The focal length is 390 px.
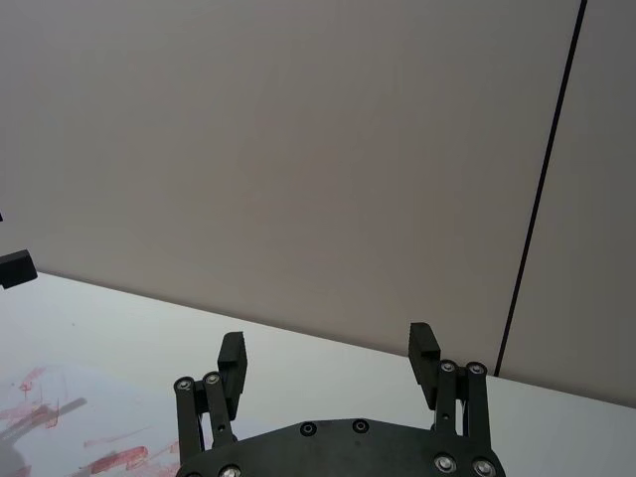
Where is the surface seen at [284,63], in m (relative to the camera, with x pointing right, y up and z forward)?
(-0.038, 0.190, 0.421)

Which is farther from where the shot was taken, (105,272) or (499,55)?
(105,272)

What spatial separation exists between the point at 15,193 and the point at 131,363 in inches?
14.15

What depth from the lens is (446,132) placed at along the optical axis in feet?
1.30

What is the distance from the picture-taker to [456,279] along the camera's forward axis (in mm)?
436

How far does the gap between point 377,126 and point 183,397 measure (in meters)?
0.35

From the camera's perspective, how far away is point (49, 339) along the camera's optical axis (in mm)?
467

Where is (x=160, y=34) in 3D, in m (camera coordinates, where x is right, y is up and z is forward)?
(-0.186, 0.238, 0.450)

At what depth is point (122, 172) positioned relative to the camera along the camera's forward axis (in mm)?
520

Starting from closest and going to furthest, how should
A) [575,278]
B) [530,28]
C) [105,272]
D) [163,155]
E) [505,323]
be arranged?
[530,28], [575,278], [505,323], [163,155], [105,272]

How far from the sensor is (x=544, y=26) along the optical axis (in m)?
0.34

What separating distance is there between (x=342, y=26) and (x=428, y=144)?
0.15 metres

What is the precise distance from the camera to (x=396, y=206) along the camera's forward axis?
0.43m

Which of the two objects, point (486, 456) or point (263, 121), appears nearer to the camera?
point (486, 456)

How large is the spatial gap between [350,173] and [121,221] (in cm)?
33.3

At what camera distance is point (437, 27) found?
0.37 m

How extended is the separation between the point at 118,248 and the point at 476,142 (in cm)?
49.1

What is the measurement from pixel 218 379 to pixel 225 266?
0.39m

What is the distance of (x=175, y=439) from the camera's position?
0.35 metres

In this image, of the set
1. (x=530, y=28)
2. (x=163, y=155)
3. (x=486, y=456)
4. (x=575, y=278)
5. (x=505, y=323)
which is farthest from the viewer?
(x=163, y=155)

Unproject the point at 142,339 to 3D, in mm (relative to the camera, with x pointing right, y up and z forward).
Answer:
(-217, -123, 474)

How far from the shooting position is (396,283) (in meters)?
0.46

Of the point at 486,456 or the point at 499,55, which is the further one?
the point at 499,55
